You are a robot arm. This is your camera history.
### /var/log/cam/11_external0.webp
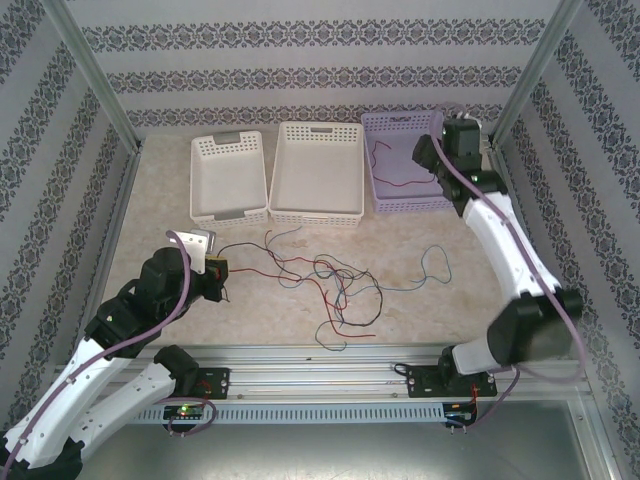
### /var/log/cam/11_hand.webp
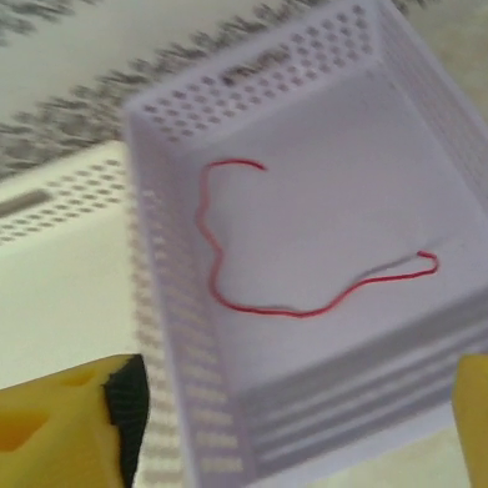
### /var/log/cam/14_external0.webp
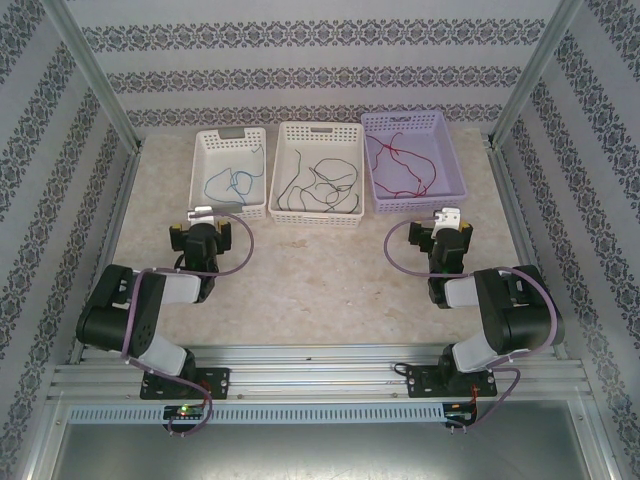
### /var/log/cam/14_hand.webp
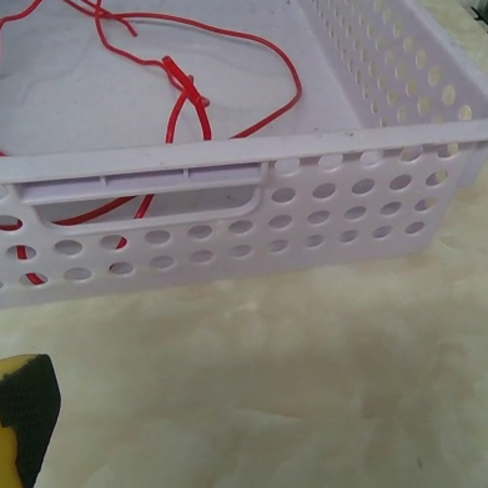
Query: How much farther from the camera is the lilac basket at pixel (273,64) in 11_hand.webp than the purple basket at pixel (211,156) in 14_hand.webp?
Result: 31.3cm
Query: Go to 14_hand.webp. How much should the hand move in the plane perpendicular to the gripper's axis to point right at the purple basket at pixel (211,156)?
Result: 2.5cm to the left, 2.1cm up
